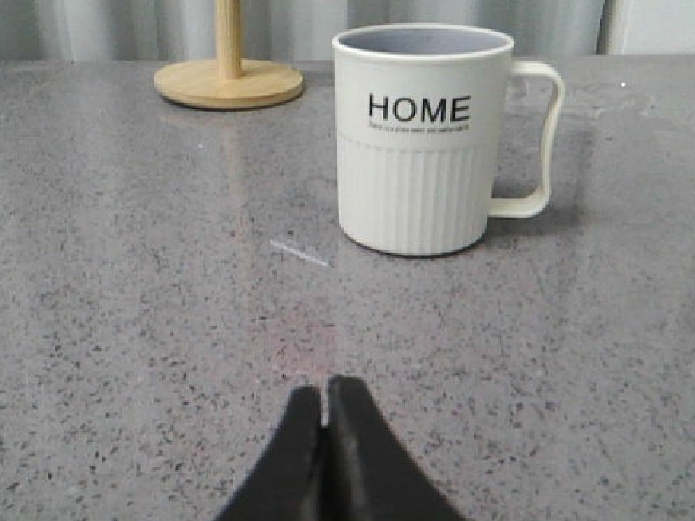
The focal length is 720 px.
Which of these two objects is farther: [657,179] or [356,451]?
[657,179]

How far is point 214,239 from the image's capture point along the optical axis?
0.358 m

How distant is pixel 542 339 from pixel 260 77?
1.347 ft

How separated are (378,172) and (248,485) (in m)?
0.256

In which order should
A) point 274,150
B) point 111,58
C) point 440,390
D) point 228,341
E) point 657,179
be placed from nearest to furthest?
point 440,390 → point 228,341 → point 657,179 → point 274,150 → point 111,58

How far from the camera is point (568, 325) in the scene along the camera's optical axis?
296mm

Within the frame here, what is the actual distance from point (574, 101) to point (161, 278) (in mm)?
407

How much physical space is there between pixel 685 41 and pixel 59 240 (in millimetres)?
674

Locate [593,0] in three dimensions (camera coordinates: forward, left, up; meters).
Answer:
(0.765, -0.258, 0.274)

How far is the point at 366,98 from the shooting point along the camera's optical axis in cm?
31.6

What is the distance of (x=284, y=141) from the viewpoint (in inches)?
19.54

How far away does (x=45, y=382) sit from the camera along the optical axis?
25.5 centimetres

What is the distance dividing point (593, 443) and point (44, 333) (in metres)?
0.206

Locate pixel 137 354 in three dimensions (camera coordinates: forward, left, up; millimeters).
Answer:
(270, 80, -36)

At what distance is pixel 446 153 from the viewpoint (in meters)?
0.321

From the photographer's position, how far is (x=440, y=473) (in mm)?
221

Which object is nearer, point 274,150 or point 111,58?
point 274,150

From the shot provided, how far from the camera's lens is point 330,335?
285 mm

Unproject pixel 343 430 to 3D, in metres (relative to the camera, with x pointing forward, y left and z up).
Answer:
(0.096, 0.001, -0.022)

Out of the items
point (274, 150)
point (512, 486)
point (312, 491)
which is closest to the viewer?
point (312, 491)

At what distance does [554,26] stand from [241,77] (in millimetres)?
372

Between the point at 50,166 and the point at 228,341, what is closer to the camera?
the point at 228,341

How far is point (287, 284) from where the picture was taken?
0.320 metres
